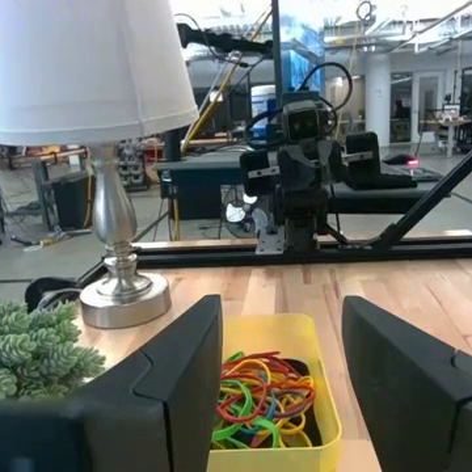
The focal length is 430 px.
From the fingertips, the distance to the yellow bin at (262,333) comes to 12.0 inches.
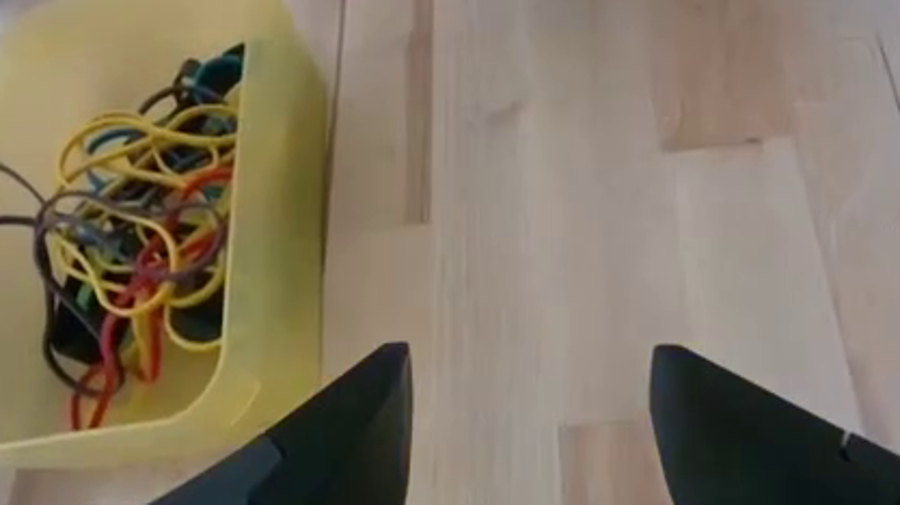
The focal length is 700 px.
From the fingertips, the distance to the yellow bin at (98,48) comes to 11.2 inches.
